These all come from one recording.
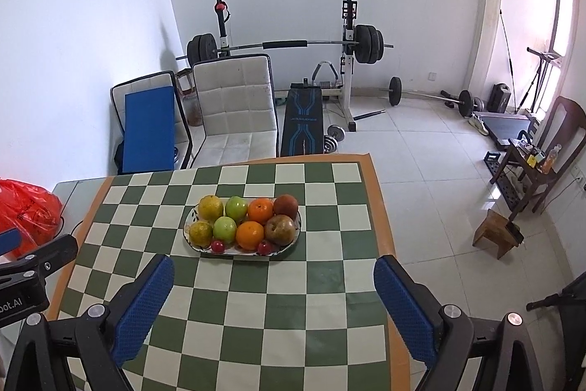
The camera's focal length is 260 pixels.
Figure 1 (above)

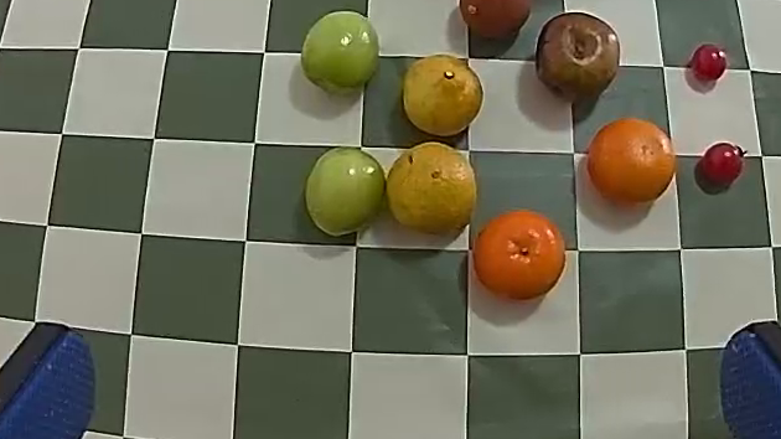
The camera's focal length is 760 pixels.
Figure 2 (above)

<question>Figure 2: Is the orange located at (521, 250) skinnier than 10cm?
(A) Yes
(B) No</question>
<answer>A</answer>
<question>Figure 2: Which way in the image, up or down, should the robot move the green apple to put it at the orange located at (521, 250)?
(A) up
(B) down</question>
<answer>B</answer>
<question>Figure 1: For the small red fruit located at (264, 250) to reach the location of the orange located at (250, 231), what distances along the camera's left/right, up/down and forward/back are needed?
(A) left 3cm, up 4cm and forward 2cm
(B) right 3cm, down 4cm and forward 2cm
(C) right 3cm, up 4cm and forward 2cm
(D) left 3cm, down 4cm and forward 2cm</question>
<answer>A</answer>
